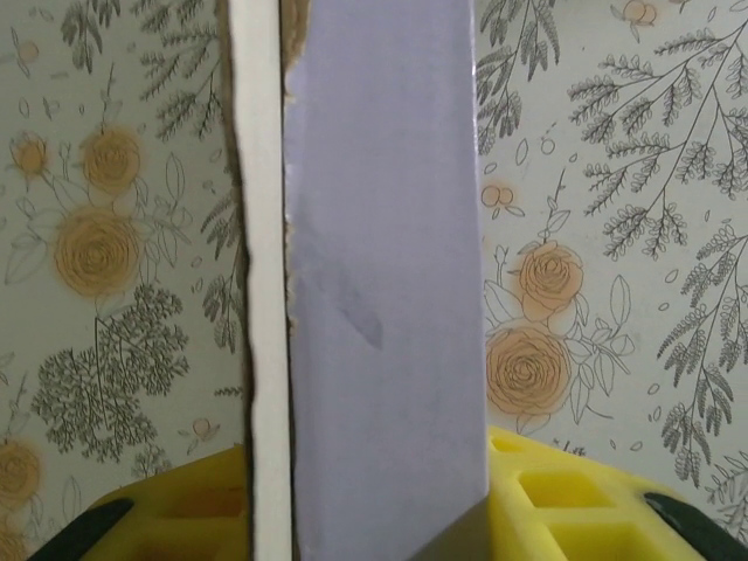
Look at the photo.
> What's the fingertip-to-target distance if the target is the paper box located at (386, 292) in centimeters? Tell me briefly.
5.0 cm.
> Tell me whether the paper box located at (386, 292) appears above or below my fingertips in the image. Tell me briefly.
The paper box located at (386, 292) appears above the fingertips in the image.
